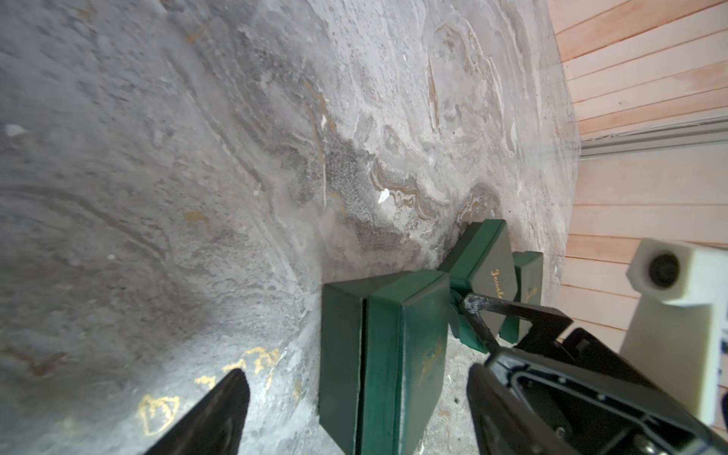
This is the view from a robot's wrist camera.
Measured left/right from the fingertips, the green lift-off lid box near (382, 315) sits 1.2 centimeters right.
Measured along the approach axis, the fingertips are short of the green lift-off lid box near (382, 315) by 2.9 centimeters.
